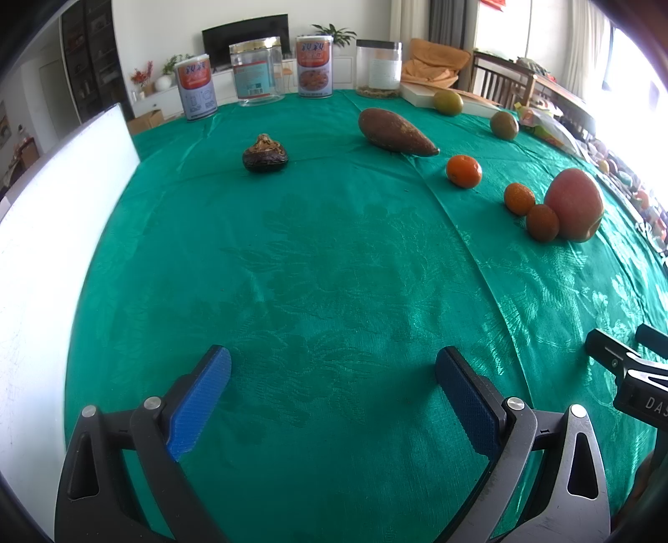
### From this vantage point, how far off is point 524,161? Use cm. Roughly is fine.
26 centimeters

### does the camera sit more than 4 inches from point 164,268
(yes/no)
yes

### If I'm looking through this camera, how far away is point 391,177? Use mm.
204 millimeters

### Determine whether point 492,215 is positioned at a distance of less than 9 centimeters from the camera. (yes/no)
no

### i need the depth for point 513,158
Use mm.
254 millimeters

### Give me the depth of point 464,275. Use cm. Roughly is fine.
14 centimeters

